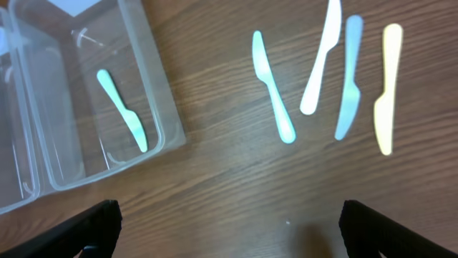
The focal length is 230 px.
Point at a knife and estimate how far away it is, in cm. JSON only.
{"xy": [355, 22], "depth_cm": 32.3}
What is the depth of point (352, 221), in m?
0.086
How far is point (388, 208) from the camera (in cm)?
29.9
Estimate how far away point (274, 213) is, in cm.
33.5
